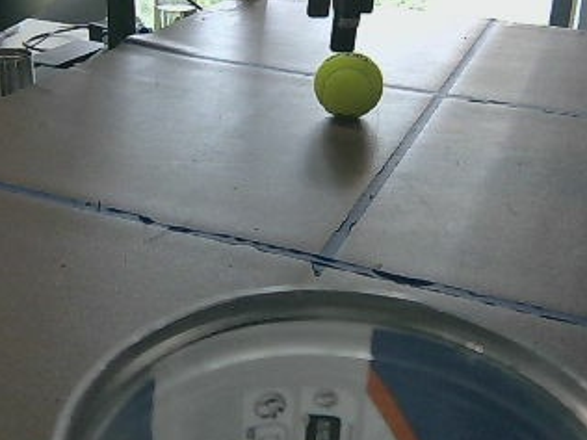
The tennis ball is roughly 6.6 cm across.
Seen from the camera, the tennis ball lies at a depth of 81.7 cm.
